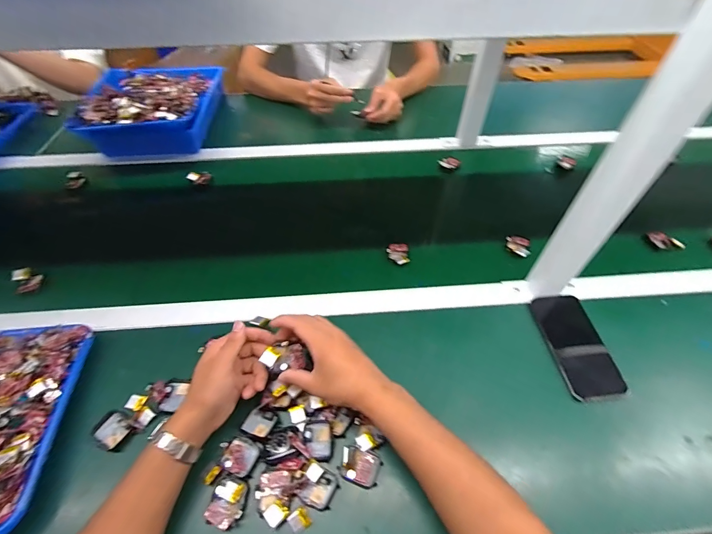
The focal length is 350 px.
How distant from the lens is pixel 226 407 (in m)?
0.413

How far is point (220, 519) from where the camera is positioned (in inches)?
14.66

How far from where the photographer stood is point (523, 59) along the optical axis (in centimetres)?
237.6

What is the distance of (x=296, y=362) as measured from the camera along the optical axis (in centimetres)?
44.0

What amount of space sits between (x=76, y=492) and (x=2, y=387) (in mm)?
159

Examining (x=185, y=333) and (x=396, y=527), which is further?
(x=185, y=333)

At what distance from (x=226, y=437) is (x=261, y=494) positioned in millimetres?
77

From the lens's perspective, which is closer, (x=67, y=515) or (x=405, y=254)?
(x=67, y=515)

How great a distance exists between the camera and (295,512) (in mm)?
379

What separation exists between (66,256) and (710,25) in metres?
1.533

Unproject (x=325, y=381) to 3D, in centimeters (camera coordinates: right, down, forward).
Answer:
(-3.4, 12.9, 39.6)

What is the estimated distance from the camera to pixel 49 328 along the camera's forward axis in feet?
1.601

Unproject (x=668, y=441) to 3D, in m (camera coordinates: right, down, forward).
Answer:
(0.401, 0.223, 0.450)

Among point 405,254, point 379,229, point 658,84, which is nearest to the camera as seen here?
point 658,84

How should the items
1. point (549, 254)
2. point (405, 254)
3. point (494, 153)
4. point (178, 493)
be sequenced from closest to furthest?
point (178, 493) < point (549, 254) < point (405, 254) < point (494, 153)

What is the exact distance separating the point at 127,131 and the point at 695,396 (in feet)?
3.558

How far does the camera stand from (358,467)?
402 millimetres

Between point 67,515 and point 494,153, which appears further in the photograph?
point 494,153

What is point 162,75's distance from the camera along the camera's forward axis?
2.900ft

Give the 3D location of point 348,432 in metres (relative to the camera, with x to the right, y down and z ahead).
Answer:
(-0.009, 0.207, 0.437)

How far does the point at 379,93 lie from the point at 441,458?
777 millimetres

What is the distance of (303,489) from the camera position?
0.393m

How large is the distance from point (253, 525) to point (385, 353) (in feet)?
1.045
